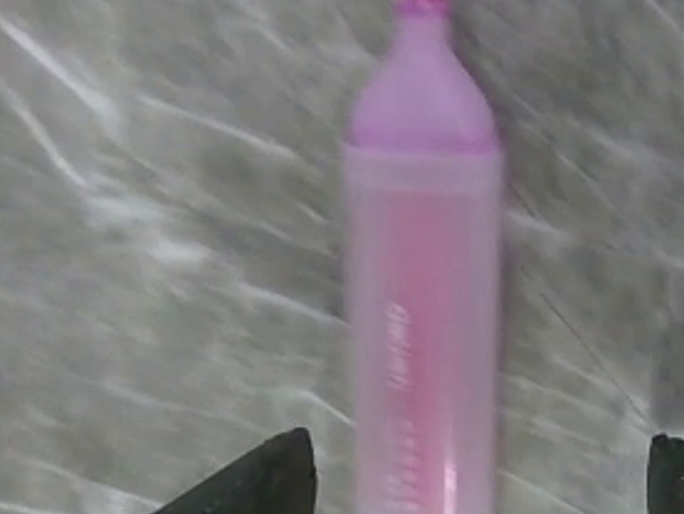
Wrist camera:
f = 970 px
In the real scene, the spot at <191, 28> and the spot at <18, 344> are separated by 2.8 inches, point to point.
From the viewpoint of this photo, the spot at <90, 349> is 7.2 inches away.
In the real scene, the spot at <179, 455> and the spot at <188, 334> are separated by 1.0 inches, point to point.
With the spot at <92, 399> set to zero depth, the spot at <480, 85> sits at -1.7 inches.
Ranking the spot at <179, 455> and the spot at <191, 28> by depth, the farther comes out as the spot at <179, 455>.
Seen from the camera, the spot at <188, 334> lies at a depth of 6.9 inches.
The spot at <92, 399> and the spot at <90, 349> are 0.4 inches apart.
